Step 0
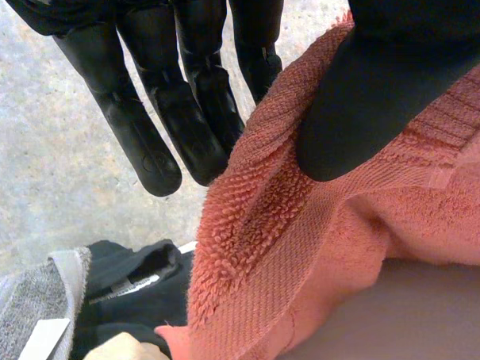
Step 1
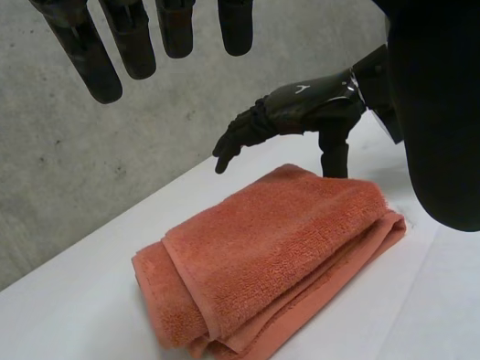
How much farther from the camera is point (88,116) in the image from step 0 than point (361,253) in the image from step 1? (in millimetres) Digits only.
235

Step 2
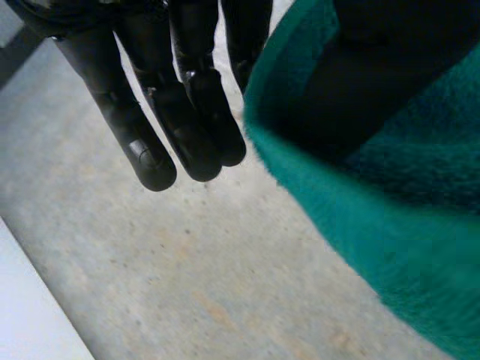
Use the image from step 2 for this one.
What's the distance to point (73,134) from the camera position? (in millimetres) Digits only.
825

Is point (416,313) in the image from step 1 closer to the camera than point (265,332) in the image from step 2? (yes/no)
Yes.

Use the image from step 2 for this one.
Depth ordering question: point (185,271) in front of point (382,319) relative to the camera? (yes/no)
No.

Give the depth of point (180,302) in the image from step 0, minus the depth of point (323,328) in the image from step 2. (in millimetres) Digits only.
-122

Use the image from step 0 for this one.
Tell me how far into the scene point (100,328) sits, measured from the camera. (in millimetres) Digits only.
272

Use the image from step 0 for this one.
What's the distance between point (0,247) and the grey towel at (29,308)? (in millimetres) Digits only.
392

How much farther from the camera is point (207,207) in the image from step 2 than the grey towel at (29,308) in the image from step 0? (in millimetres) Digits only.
376

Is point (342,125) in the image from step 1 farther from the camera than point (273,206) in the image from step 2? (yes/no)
No.

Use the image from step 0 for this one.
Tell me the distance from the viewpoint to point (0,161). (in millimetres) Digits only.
514

